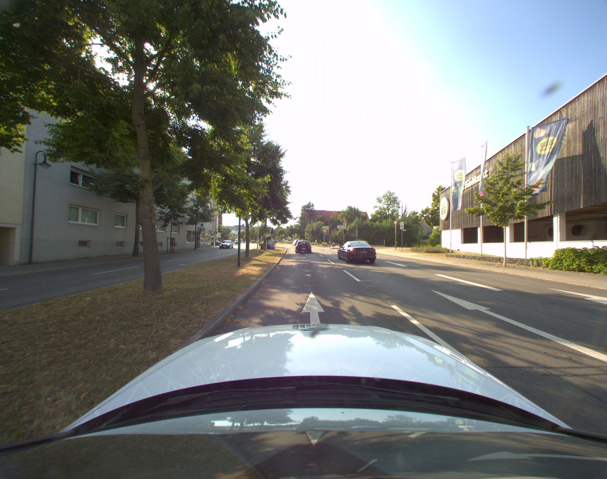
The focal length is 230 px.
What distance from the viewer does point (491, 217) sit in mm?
11413

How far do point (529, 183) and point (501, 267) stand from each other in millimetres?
5207

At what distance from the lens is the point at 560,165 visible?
498 inches

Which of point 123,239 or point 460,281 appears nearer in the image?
point 460,281

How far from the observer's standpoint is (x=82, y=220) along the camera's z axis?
17.5m

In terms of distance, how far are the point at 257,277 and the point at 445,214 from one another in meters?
29.9

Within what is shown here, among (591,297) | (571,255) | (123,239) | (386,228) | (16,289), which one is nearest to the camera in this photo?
(591,297)

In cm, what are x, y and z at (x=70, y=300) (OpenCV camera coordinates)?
(-574, 149, 549)

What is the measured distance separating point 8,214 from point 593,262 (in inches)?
1128

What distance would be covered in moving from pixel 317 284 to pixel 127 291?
5.49 m

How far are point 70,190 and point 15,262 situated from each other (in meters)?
5.77

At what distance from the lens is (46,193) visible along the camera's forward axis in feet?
48.3

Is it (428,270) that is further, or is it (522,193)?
(522,193)

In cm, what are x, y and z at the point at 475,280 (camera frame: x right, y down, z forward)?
(609, 151, 827)

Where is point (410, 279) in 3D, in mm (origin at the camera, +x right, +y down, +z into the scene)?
(3837, 1530, 8501)

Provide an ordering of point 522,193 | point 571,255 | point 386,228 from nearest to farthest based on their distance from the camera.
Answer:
point 571,255 < point 522,193 < point 386,228

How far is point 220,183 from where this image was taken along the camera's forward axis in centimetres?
942

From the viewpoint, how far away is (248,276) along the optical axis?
9.14m

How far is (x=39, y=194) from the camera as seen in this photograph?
14312mm

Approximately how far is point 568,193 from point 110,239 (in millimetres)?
32464

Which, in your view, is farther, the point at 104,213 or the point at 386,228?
the point at 386,228

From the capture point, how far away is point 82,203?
17228mm

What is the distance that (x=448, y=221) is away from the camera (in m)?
30.2
